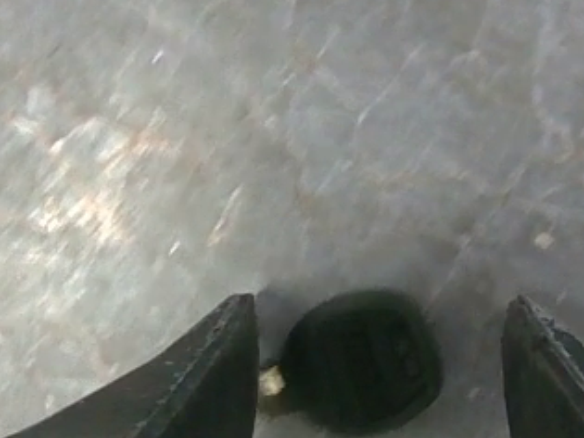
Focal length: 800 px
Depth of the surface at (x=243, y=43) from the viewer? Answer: 156 mm or so.
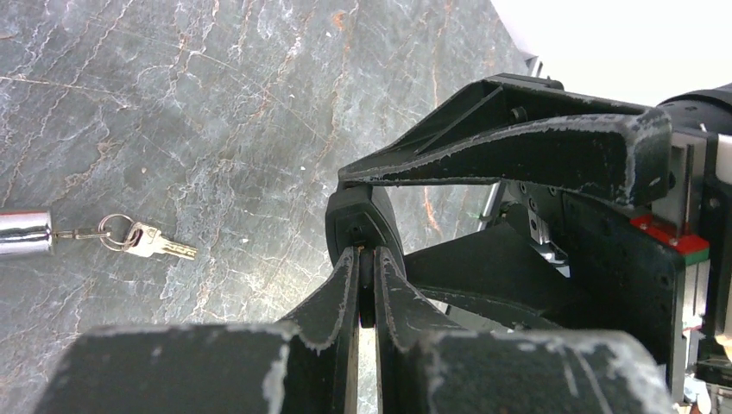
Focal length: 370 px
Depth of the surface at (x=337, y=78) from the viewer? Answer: 324 mm or so.
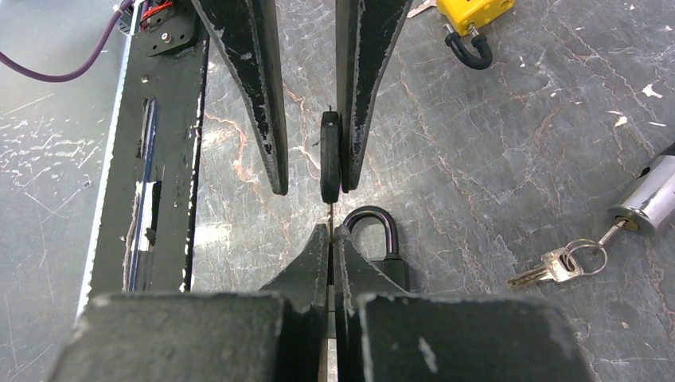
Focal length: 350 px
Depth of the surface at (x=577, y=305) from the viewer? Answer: 195 mm or so.
